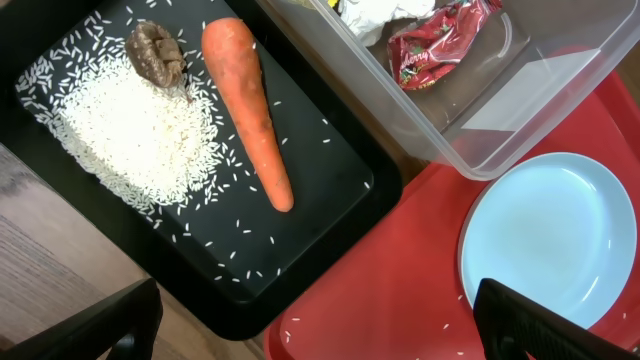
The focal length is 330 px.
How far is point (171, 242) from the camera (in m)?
0.27
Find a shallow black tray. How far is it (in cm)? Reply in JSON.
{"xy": [338, 209], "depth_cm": 28.8}
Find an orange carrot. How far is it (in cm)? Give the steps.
Position in the image: (230, 53)
Endpoints: (221, 19), (263, 186)
Span in pixels = sqrt((263 - 221)^2 + (186 - 19)^2) = 172 px
Actual span: about 12.5 cm
Depth = focal length * actual span / span in pixels = 330 * 12.5 / 172 = 24.0 cm
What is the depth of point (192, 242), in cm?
27.2
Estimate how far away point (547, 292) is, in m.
0.33
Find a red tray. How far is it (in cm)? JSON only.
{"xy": [383, 310], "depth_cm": 30.4}
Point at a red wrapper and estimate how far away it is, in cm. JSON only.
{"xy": [427, 48], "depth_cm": 27.2}
